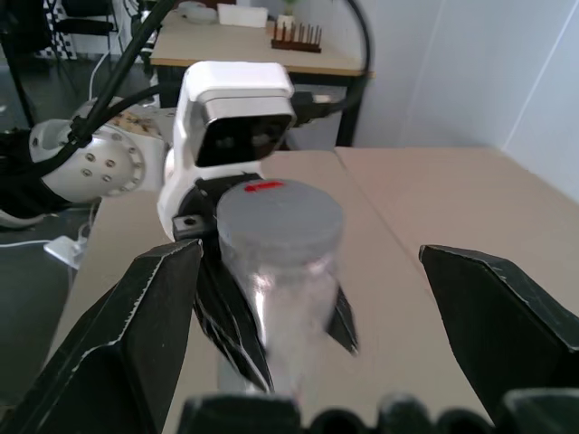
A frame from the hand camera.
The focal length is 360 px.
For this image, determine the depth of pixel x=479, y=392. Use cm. That's 7.7 centimetres.
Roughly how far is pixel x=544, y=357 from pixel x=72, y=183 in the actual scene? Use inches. I get 11.0 inches.
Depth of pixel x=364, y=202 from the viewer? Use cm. Depth: 56.4 centimetres.
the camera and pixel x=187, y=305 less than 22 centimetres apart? Yes.
